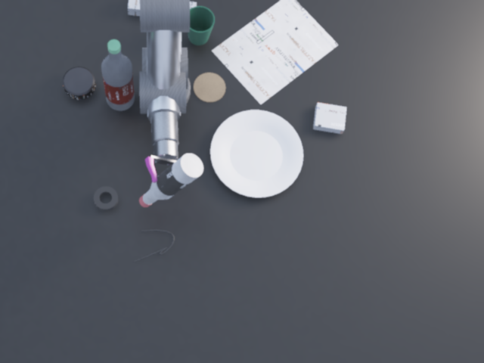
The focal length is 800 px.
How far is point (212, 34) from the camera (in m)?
2.261
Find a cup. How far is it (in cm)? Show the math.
Position in the image: (200, 25)
Opposite edges: (199, 45), (203, 6)
Span in pixels = √((203 - 199)² + (45 - 6)²) = 39 px
Actual span ≈ 10.8 cm
Distance = focal length · actual span / span in pixels = 800 · 10.8 / 39 = 221.5 cm
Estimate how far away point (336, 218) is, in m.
2.123
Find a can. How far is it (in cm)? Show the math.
Position in the image: (79, 82)
Opposite edges: (79, 66), (79, 99)
Span in pixels = 99 - 66 = 33 px
Actual span ≈ 9.0 cm
Distance = focal length · actual span / span in pixels = 800 · 9.0 / 33 = 218.2 cm
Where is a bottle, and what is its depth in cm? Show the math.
Position in the image: (173, 179)
Opposite edges: (163, 172), (178, 191)
Span in pixels = √((178 - 163)² + (191 - 172)²) = 24 px
Actual span ≈ 5.6 cm
Distance = focal length · actual span / span in pixels = 800 · 5.6 / 24 = 186.7 cm
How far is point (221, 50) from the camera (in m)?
2.248
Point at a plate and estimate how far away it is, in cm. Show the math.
Position in the image: (256, 153)
Opposite edges: (211, 153), (302, 153)
Span in pixels = 302 - 211 = 91 px
Actual span ≈ 24.5 cm
Distance = focal length · actual span / span in pixels = 800 · 24.5 / 91 = 215.4 cm
